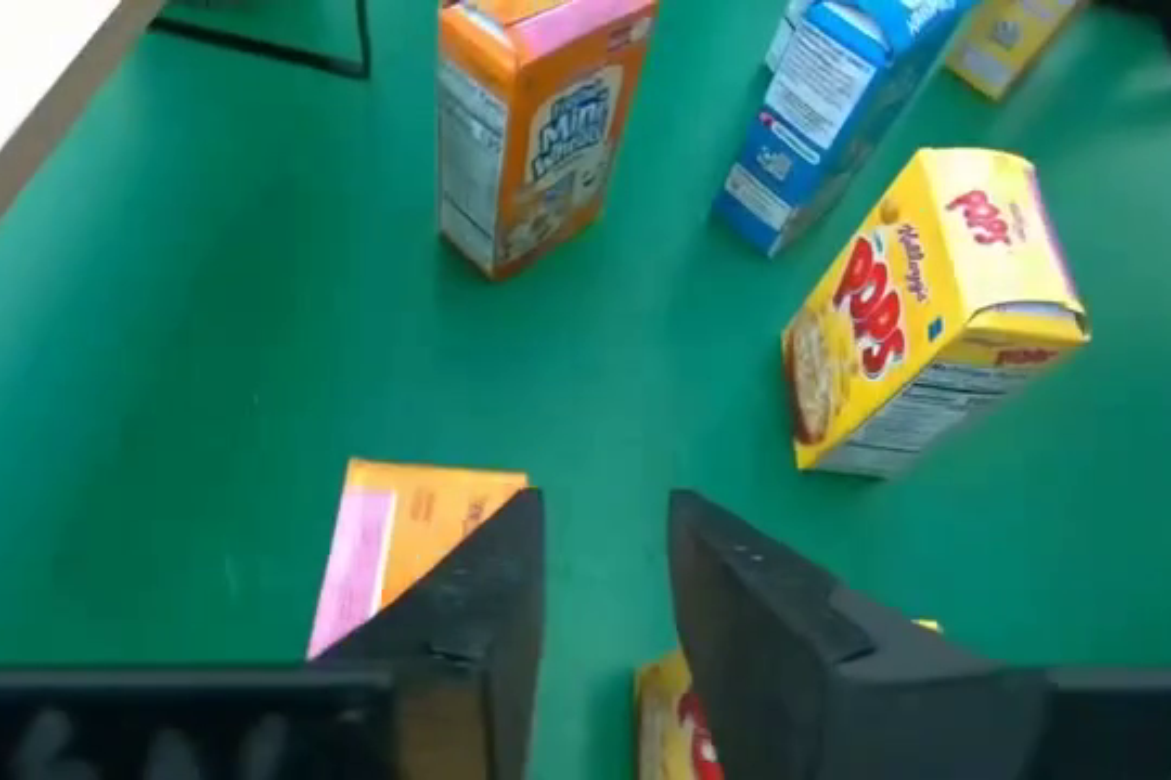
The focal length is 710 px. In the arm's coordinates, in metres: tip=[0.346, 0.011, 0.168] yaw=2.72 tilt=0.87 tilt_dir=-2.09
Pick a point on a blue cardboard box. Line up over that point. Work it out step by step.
Blue cardboard box: pixel (864, 50)
Where the gripper would land: (518, 677)
Offset right in the image: about 0.116 m
Offset up in the image: about 0.203 m
Image right, in the arm's axes = (cos(yaw), sin(yaw)) = (cos(2.72), sin(2.72)) = (-0.912, 0.409)
Image up, in the arm's axes = (-sin(yaw), cos(yaw)) = (-0.409, -0.912)
Move = offset right * image right + offset up * image up = 0.116 * (-0.912, 0.409) + 0.203 * (-0.409, -0.912) = (-0.189, -0.138) m
New position = tip + move = (0.346, 0.011) + (-0.189, -0.138) = (0.157, -0.127) m
Length of the move = sqrt((-0.189)^2 + (-0.138)^2) = 0.234 m
Already lined up (within 0.02 m)? 0.234 >= 0.02, so no
